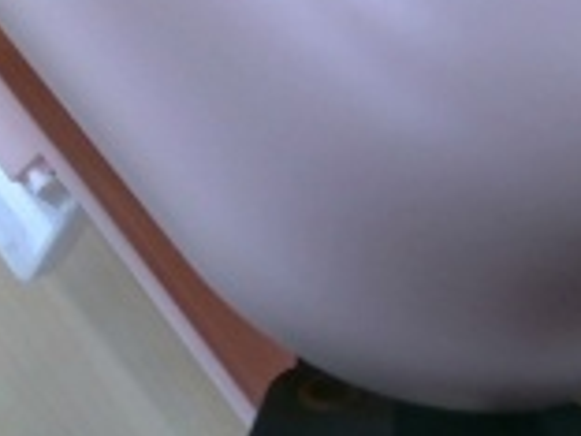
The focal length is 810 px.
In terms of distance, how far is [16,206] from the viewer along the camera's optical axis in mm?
186

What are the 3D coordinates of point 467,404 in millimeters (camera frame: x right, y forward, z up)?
(18, 83, -19)

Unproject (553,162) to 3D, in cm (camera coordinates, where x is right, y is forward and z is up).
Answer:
(2.7, 8.2, 0.6)

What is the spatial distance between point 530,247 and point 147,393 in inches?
8.63

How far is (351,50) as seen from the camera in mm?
87

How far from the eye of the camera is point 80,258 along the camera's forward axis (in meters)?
0.296

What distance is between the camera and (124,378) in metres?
0.285

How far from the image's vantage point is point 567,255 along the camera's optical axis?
3.27 inches

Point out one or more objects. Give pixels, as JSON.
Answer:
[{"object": "white latch", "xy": [1, 184]}]

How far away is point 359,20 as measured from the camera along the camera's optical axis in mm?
87

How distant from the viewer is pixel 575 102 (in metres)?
0.082

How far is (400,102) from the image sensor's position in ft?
0.280
